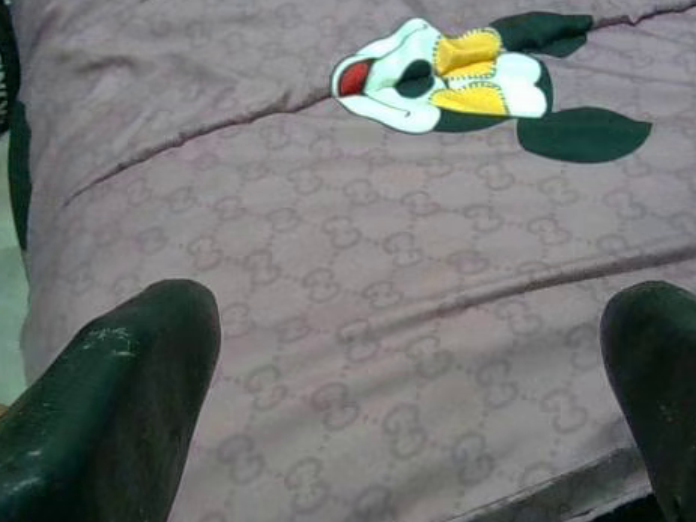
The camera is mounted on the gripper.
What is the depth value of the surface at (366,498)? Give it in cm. About 16.9 centimetres
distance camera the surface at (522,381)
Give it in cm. About 19.2 centimetres
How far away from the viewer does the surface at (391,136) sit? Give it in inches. About 10.5 inches
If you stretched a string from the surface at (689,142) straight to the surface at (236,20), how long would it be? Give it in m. About 0.231 metres
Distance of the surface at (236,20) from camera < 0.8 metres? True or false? True
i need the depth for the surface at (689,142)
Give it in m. About 0.251 metres
